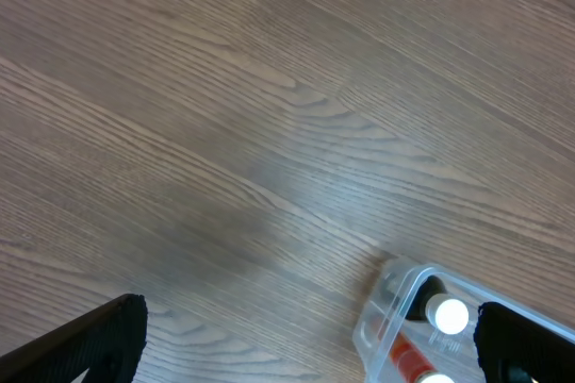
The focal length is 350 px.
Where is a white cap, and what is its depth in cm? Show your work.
Location: (447, 313)
Edge pixels: (427, 304), (466, 323)
Span in the image = √((466 - 427)² + (323 - 304)²) = 43 px
Real span ≈ 3.5 cm
Distance = focal length · real span / span in the image = 350 · 3.5 / 43 = 28.5 cm
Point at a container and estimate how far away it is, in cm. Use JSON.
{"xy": [449, 350], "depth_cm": 41.0}
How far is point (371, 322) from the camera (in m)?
0.389
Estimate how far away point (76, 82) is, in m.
0.352
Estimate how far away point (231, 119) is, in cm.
37.4
